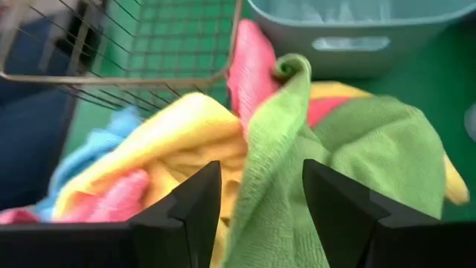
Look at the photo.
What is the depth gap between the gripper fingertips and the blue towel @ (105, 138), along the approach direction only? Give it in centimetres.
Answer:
12.4 cm more.
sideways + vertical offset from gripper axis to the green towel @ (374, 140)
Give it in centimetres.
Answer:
It's 10.3 cm right and 2.0 cm down in the gripper's frame.
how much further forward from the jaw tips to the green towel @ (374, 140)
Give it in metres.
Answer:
Close to 0.090 m.
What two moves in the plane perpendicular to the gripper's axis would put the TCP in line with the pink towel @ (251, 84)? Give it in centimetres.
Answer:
In the gripper frame, pointing the fingers straight at the pink towel @ (251, 84) calls for a shift of 0.1 cm left and 2.7 cm up.
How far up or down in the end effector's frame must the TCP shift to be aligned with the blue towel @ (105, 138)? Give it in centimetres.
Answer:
The up/down offset of the blue towel @ (105, 138) from the tool axis, in the gripper frame, is 3.2 cm down.
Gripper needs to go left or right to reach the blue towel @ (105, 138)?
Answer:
Pretty sure it's left.
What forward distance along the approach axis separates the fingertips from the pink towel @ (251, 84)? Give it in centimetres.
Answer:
The pink towel @ (251, 84) is 8.3 cm ahead.
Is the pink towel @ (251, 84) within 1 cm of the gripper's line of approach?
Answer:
no
